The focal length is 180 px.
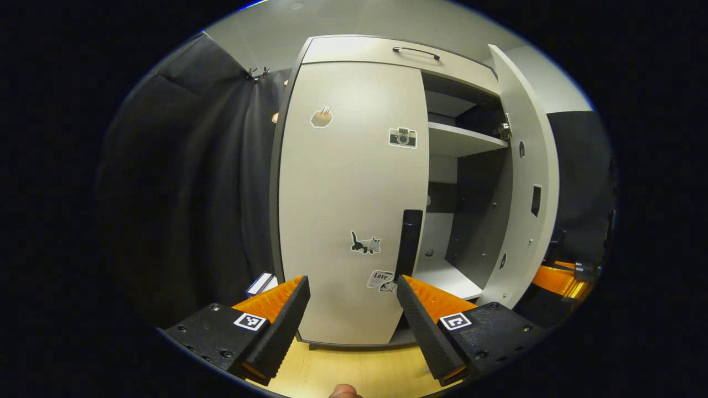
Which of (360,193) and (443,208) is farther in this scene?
(443,208)

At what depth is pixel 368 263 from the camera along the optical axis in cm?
26.7

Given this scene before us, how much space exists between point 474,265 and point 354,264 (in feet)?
1.21

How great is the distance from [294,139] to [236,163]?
45.2 centimetres

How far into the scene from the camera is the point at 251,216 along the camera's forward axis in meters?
0.58

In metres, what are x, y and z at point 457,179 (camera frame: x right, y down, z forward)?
(0.354, -0.084, 0.522)

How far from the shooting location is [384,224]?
25.7 cm

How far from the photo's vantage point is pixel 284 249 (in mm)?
260

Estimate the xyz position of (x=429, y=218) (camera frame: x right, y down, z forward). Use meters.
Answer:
(0.253, 0.064, 0.546)

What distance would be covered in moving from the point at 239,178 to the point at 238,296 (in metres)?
0.53

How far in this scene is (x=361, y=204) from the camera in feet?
0.83

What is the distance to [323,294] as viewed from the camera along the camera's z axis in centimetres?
27.5

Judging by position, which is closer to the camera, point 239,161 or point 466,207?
point 466,207

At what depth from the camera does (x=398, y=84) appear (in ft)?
0.76

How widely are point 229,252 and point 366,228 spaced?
54.4cm

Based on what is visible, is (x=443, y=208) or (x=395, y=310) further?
(x=443, y=208)

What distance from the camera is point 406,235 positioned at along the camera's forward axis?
0.23 m

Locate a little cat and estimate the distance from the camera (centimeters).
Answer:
(365,244), 26.2 centimeters
